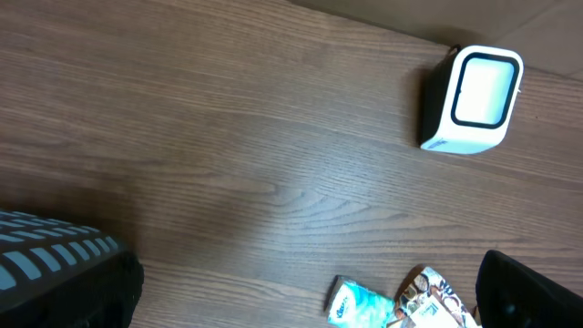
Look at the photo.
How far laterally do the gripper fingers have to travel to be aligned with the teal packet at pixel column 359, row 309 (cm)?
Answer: 8.2 centimeters to the right
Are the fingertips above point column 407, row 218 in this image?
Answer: no
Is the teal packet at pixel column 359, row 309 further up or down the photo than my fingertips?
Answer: down
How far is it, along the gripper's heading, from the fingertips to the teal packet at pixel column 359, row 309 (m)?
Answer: 0.176 meters
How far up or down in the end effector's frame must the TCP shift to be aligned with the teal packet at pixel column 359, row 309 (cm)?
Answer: 24.6 centimeters down
